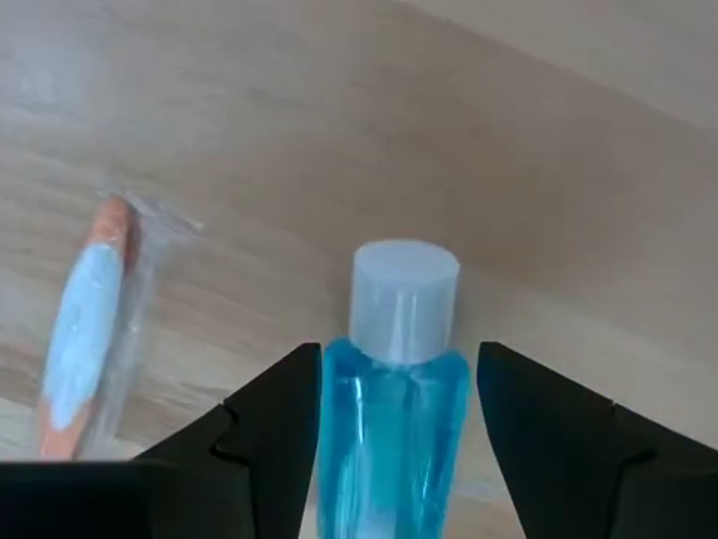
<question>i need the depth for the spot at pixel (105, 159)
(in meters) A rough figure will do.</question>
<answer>~0.11 m</answer>
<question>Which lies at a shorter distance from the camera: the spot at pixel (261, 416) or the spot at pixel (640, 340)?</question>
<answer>the spot at pixel (261, 416)</answer>
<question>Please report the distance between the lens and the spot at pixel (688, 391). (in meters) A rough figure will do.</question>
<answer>~0.12 m</answer>
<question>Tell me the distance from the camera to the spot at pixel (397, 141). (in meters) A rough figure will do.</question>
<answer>~0.10 m</answer>
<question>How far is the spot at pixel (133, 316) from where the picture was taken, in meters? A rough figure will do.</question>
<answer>~0.12 m</answer>
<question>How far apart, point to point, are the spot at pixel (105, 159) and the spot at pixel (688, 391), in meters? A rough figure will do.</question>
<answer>~0.15 m</answer>
